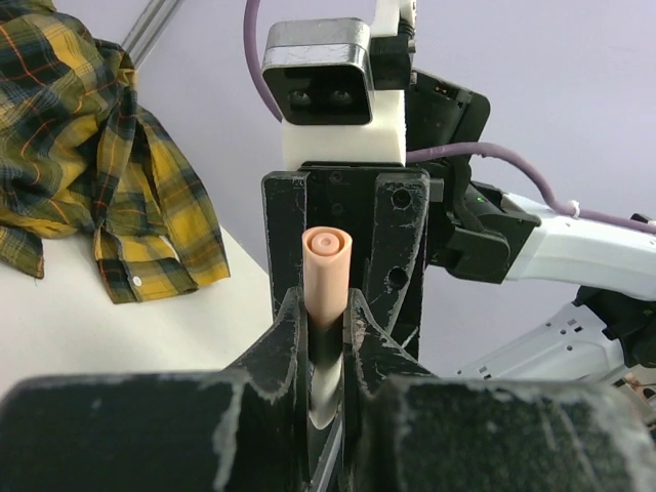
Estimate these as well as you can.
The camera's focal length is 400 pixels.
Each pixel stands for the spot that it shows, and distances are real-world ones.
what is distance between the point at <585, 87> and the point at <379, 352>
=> 28.2 in.
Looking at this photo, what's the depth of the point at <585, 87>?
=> 24.6 in.
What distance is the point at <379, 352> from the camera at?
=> 3.4 in.
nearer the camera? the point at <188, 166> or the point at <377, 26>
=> The point at <377, 26>.
